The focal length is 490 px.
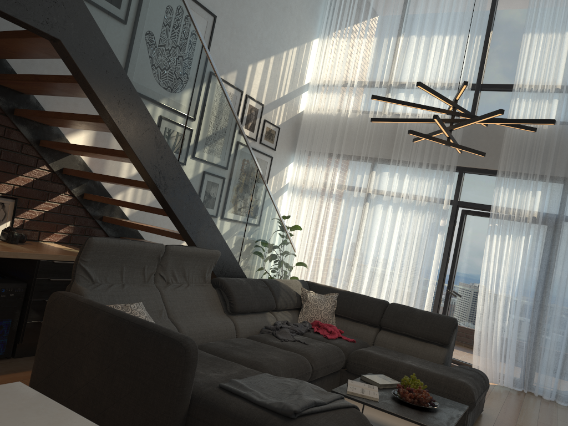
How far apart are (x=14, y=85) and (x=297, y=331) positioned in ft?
9.34

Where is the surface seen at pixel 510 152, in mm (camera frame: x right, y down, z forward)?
(2667, -710, 5803)

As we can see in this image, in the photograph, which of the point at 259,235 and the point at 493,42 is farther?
the point at 493,42

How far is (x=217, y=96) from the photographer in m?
3.90

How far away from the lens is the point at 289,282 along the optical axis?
4.87 meters

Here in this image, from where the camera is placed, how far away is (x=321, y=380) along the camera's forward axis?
12.1ft

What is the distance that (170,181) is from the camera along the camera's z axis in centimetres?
353

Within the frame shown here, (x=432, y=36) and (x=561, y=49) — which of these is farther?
(x=432, y=36)

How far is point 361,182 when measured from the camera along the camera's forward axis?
6.84 m

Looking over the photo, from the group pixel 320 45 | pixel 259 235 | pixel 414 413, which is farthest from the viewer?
pixel 320 45

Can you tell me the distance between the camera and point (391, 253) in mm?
6512

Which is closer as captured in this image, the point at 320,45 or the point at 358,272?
the point at 358,272

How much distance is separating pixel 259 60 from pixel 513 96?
3.14 meters

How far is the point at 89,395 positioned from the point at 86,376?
0.30ft

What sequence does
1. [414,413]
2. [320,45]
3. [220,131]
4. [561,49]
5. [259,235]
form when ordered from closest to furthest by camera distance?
[414,413], [220,131], [259,235], [561,49], [320,45]

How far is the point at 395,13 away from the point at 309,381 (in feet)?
17.8

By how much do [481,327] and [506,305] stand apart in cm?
37

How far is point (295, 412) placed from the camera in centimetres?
220

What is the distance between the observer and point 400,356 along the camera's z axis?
4.08m

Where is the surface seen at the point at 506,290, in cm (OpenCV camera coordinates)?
(253, 89, 560)

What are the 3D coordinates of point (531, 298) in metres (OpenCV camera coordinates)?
(2.82, 0.97, 5.61)

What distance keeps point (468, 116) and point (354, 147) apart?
366cm

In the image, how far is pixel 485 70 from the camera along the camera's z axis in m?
6.39
